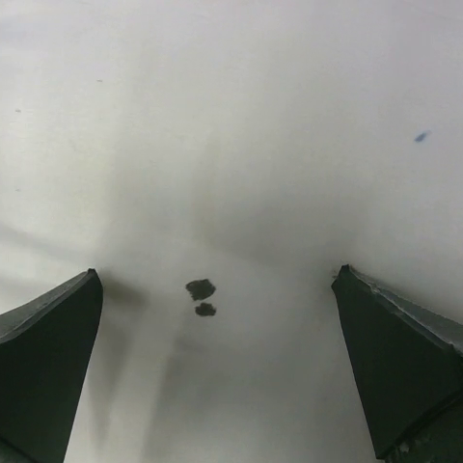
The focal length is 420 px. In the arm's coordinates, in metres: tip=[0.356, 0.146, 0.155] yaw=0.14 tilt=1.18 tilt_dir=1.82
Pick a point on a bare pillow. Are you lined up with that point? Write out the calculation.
Bare pillow: pixel (222, 164)
Going straight down, the gripper lands at: (219, 279)
Gap right in the picture ≈ 0.006 m
Gap up in the picture ≈ 0.036 m
Picture right, in the arm's axes = (cos(yaw), sin(yaw)) = (cos(0.14), sin(0.14)) = (0.990, 0.140)
Picture up, in the arm's axes = (-sin(yaw), cos(yaw)) = (-0.140, 0.990)
Move = gap right * picture right + gap up * picture up = 0.006 * (0.990, 0.140) + 0.036 * (-0.140, 0.990) = (0.001, 0.036) m
New position = tip + move = (0.356, 0.146) + (0.001, 0.036) = (0.357, 0.182) m
Length of the move = sqrt(0.001^2 + 0.036^2) = 0.036 m
Lined up (within 0.02 m)? 0.036 >= 0.02, so no
